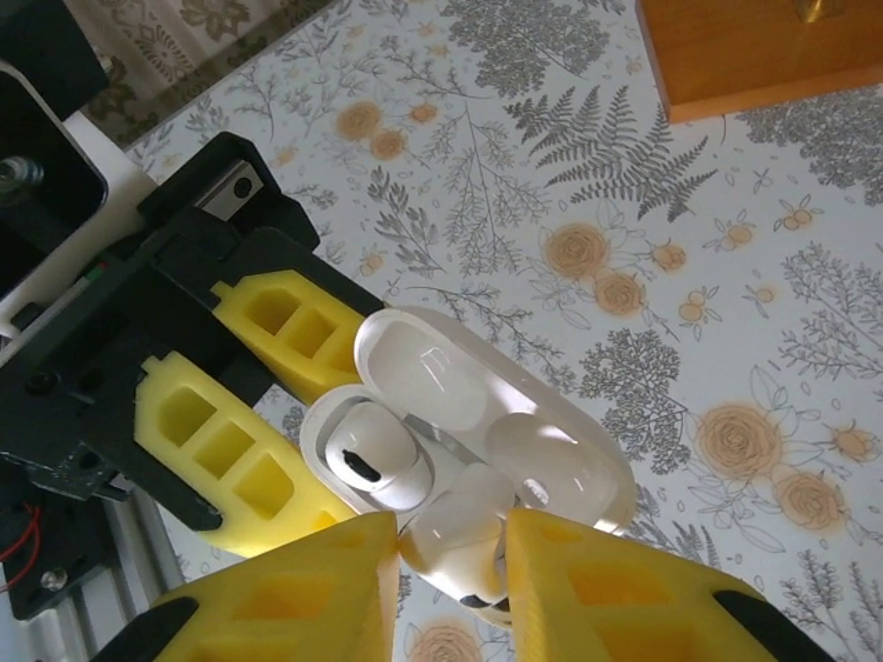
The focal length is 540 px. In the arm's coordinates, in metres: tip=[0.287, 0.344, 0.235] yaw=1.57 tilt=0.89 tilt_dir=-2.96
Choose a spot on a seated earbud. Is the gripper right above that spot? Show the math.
Seated earbud: pixel (366, 455)
Going straight down, the gripper lands at: (452, 535)
Gap right in the image ≈ -0.015 m
Gap up in the image ≈ 0.014 m
Image right, in the arm's axes = (cos(yaw), sin(yaw)) = (cos(1.57), sin(1.57)) = (0.001, 1.000)
Image up, in the arm's axes = (-sin(yaw), cos(yaw)) = (-1.000, 0.001)
Move = gap right × image right + gap up × image up = -0.015 × (0.001, 1.000) + 0.014 × (-1.000, 0.001) = (-0.014, -0.015) m
Goal = tip + move = (0.287, 0.344) + (-0.014, -0.015) = (0.273, 0.329) m
Distance to move = √((-0.014)² + (-0.015)²) = 0.021 m
Lined up (within 0.02 m)? 0.021 ≥ 0.02, so no
